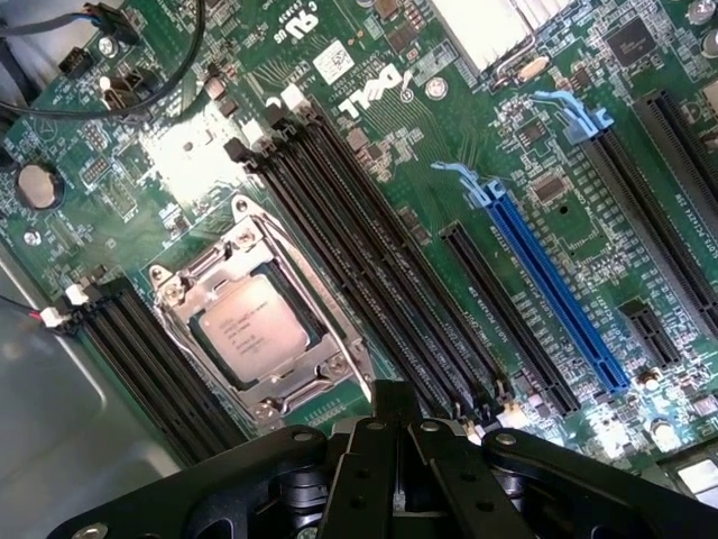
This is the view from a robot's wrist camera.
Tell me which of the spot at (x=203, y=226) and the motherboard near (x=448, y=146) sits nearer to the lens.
motherboard near (x=448, y=146)
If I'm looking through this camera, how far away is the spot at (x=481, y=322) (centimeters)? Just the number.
18.6
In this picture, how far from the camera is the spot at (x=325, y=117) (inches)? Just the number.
6.9
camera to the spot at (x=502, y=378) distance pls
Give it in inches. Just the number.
7.3
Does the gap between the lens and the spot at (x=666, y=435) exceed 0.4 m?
nope
